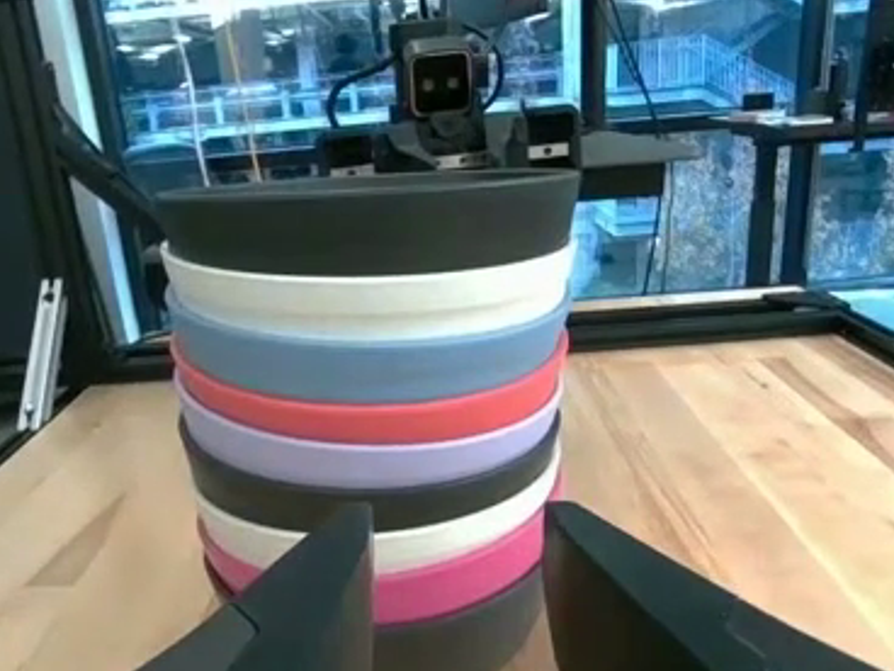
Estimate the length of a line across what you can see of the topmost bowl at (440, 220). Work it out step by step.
Physical size ≈ 12.9 cm
Opposite edges: (170, 237), (572, 214)
Size in pixels = sqrt((572 - 170)^2 + (237 - 214)^2) = 403 px
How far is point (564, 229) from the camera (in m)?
0.258
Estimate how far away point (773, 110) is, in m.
2.691
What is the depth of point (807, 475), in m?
0.501
